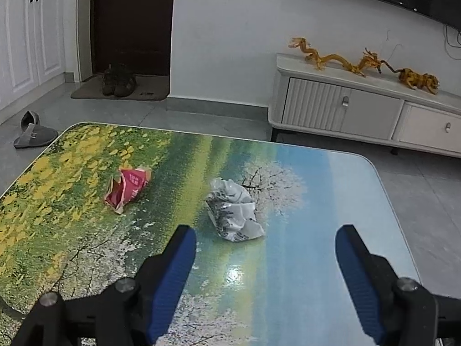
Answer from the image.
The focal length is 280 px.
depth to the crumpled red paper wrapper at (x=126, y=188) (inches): 12.2
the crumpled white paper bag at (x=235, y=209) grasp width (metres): 0.053
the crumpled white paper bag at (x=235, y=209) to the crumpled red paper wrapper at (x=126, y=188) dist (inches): 5.5
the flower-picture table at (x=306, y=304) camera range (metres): 0.245
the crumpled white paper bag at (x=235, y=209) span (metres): 0.078
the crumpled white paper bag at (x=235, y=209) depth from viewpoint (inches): 11.7
